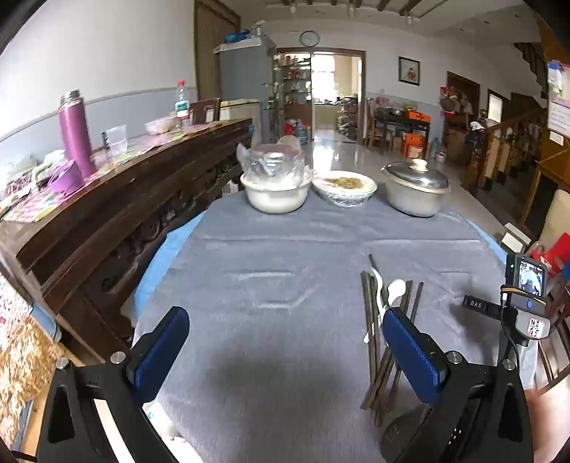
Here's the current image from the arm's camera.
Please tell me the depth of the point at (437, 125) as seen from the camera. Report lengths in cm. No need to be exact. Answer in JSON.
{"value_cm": 364}
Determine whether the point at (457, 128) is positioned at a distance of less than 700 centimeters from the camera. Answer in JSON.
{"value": true}
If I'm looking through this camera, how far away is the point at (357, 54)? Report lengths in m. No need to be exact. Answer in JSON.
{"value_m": 3.35}
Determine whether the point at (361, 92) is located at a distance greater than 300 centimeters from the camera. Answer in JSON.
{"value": true}
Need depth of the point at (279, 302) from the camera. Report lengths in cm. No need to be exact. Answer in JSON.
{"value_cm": 37}
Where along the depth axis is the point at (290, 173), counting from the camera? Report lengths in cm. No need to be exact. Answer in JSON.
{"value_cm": 53}
